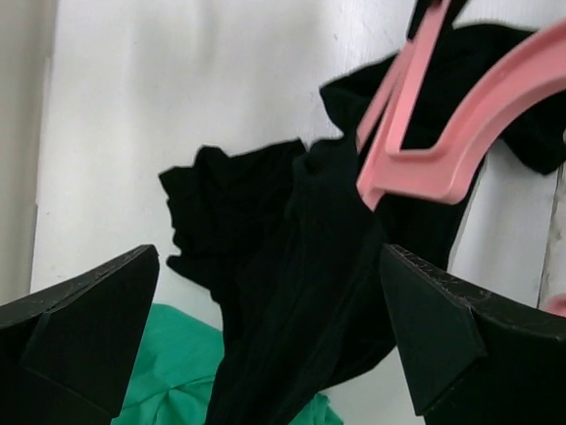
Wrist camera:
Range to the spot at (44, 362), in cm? 7.9 cm
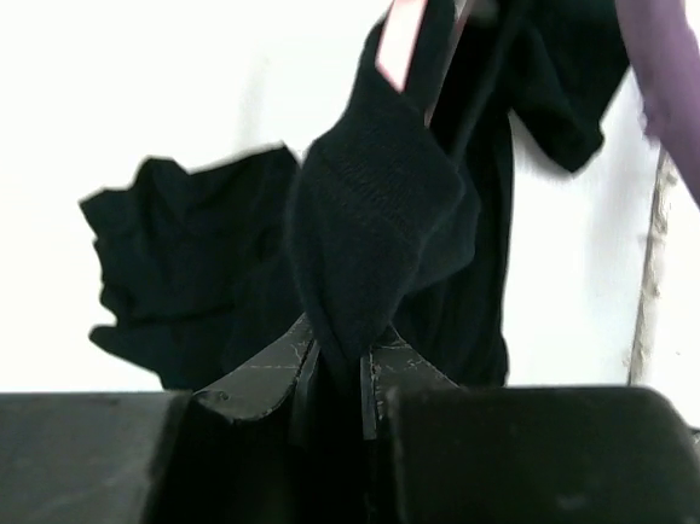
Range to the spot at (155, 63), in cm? 41.7 cm
